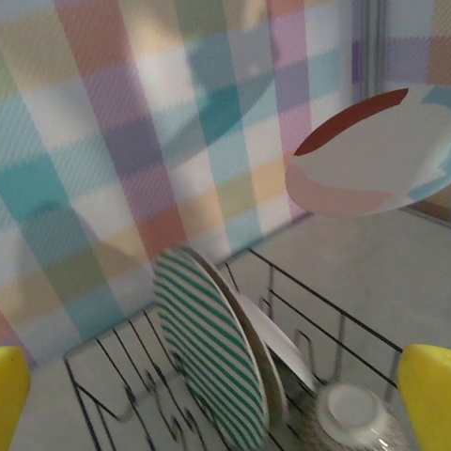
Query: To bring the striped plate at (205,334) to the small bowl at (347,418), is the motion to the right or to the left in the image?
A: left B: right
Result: B
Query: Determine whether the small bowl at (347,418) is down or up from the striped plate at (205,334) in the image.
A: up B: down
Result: B
